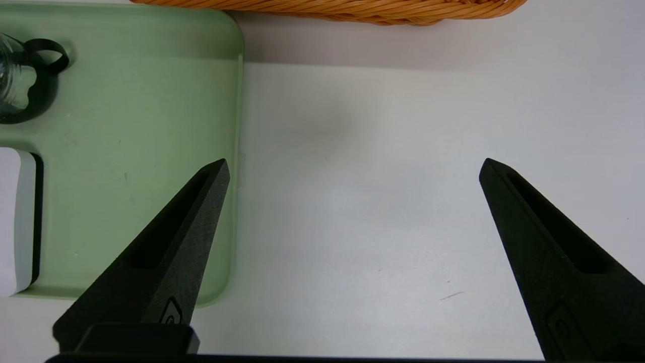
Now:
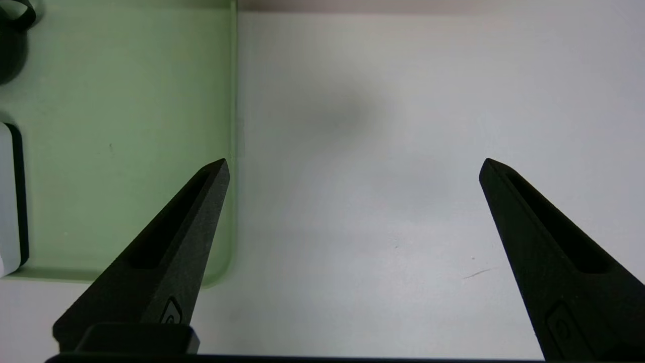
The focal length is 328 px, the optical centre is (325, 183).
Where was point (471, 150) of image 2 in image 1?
[445, 183]
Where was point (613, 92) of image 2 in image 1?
[562, 135]
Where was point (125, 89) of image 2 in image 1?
[141, 125]
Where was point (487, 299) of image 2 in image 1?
[462, 318]
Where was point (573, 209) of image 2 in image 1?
hidden
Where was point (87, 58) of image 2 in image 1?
[109, 98]
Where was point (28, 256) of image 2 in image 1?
[38, 275]
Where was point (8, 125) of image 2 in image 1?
[32, 154]
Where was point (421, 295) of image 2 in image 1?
[403, 314]
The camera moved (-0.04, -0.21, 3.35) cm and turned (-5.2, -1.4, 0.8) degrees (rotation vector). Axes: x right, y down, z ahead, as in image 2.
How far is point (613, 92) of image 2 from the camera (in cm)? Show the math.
Match in image 1: (562, 135)
Lens distortion: small
With the camera's turn undone = (562, 135) rotated by (5.2, 1.4, -0.8) degrees = (578, 99)
Shift in x = 578 - 613 = -35 px
Pixels from centre = 578 - 325 = 253 px
Depth = (focal length * move right - pixels from centre * move ahead) / shift = (328 * (-0.04) - 253 * 3.35) / (-35) = (-13.12 - 847.55) / (-35) = -860.67 / (-35) = 24.6 cm
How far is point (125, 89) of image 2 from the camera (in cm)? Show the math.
Match in image 1: (141, 125)
Lens distortion: small
With the camera's turn undone = (141, 125) rotated by (5.2, 1.4, -0.8) degrees = (147, 97)
Shift in x = 147 - 125 = 22 px
Pixels from centre = 147 - 325 = -178 px
Depth = (focal length * move right - pixels from centre * move ahead) / shift = (328 * (-0.04) - (-178) * 3.35) / 22 = (-13.12 - (-596.3)) / 22 = 583.18 / 22 = 26.5 cm
